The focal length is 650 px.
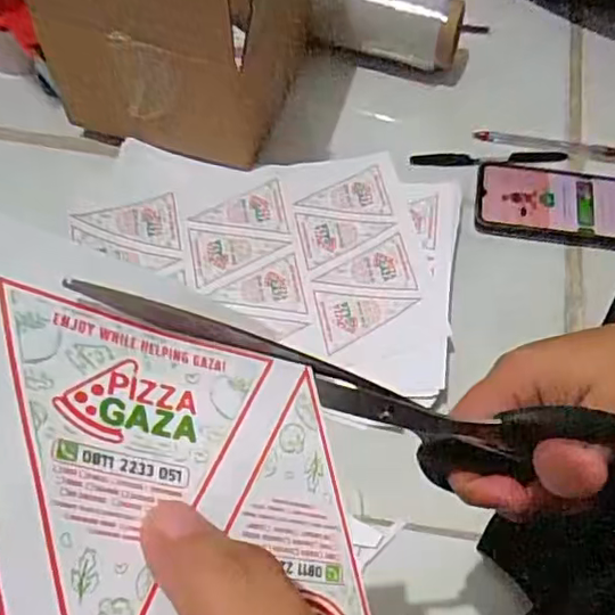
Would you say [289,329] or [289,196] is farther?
[289,196]

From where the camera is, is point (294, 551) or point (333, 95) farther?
point (333, 95)

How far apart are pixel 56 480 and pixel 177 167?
20.71 inches

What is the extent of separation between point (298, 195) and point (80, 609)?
0.510 meters

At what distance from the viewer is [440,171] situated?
2.011 ft

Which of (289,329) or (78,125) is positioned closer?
(289,329)

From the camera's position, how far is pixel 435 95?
724 millimetres

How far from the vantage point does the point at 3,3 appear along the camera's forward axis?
64.3cm

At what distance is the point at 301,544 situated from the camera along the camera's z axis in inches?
5.84

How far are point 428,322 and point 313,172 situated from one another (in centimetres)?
18.6

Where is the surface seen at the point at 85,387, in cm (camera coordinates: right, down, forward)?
(-4.6, 1.8, 14.2)

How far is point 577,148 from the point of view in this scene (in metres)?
0.629

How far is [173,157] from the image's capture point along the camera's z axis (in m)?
0.625

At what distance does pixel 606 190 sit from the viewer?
59.6 centimetres

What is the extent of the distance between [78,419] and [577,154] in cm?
60.0

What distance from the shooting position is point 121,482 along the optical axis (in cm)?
13.5

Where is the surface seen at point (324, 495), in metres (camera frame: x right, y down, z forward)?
(0.005, 0.047, 0.157)

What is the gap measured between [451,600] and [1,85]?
64.1 centimetres

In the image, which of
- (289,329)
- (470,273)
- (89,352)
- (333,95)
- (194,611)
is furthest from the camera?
(333,95)

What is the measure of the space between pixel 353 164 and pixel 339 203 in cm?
4.5

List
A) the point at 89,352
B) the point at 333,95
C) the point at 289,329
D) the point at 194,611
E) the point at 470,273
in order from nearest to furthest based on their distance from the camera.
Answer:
the point at 194,611, the point at 89,352, the point at 289,329, the point at 470,273, the point at 333,95

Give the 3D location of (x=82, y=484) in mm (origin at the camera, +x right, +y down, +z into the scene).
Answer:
(-44, 36, 130)

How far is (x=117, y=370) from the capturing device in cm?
14.8
